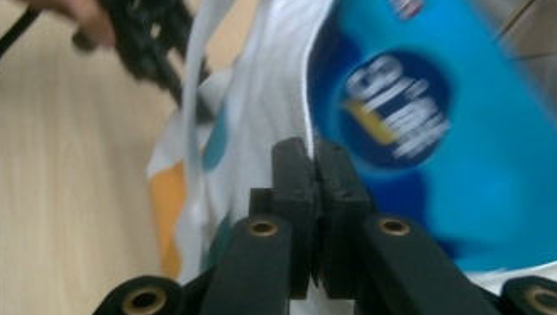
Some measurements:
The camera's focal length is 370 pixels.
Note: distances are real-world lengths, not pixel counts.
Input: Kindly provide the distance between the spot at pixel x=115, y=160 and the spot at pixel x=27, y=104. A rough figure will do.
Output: Approximately 11 cm
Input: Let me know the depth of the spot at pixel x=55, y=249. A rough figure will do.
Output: Approximately 31 cm
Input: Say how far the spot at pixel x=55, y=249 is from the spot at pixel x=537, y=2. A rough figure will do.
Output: Approximately 184 cm
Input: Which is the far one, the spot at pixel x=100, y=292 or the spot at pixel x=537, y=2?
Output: The spot at pixel x=537, y=2
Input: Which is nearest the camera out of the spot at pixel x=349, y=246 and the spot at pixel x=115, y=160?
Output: The spot at pixel x=349, y=246
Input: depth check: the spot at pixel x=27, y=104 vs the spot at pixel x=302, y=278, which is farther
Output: The spot at pixel x=27, y=104
